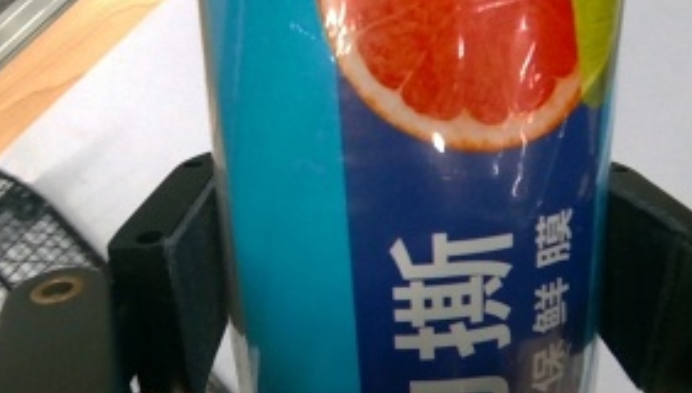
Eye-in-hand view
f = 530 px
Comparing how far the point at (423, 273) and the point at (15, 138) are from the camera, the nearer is the point at (423, 273).
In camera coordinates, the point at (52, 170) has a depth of 13 in.
